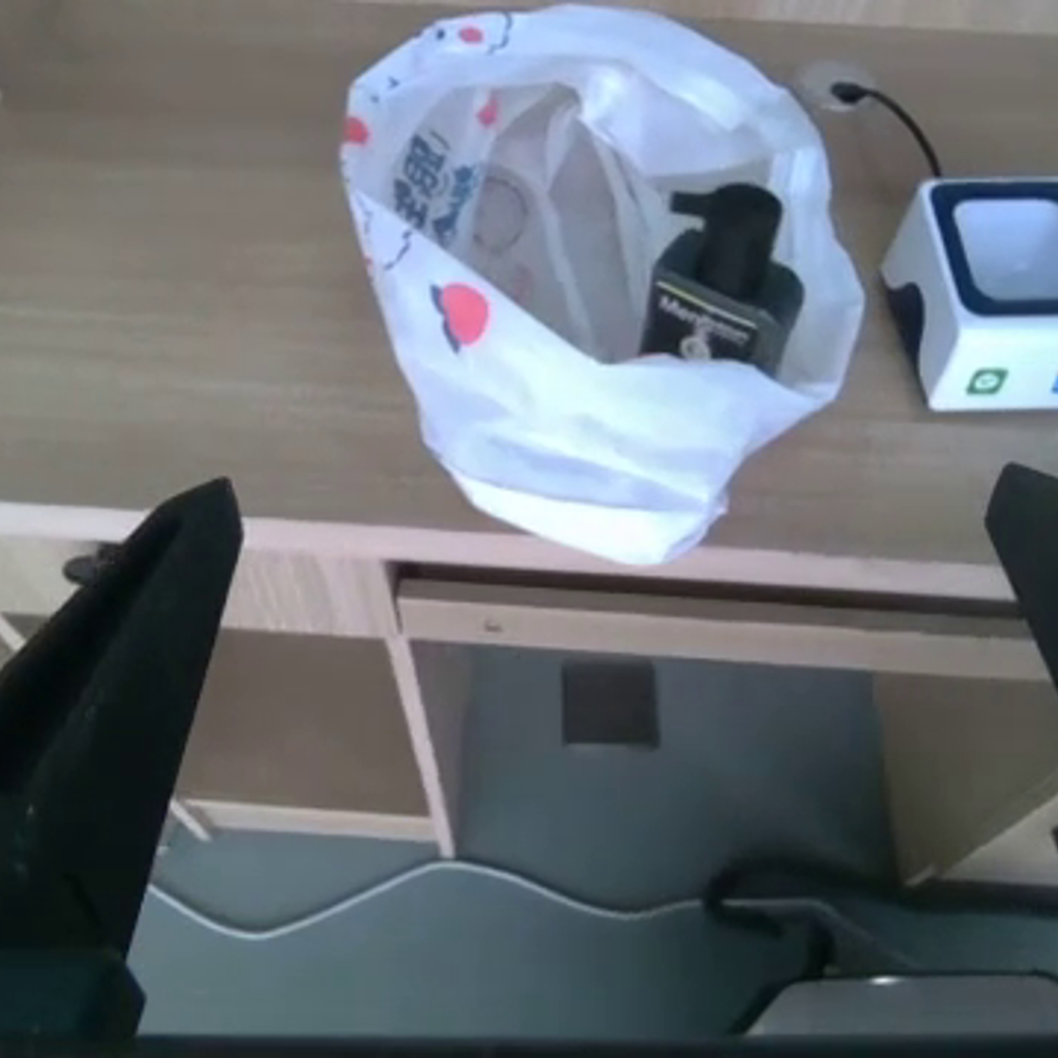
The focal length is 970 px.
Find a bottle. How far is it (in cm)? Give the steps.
Pixel: (727, 295)
Opposite edges: (658, 261), (800, 287)
Span in the image = sqrt((800 - 658)^2 + (287 - 261)^2) = 144 px
Real span: about 6.1 cm
Distance from the camera = focal length * real span / span in the image = 970 * 6.1 / 144 = 41.1 cm
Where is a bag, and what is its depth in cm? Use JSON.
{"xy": [536, 119], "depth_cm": 60.0}
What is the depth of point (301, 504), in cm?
46.4
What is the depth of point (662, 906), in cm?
104.6
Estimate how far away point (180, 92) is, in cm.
64.8
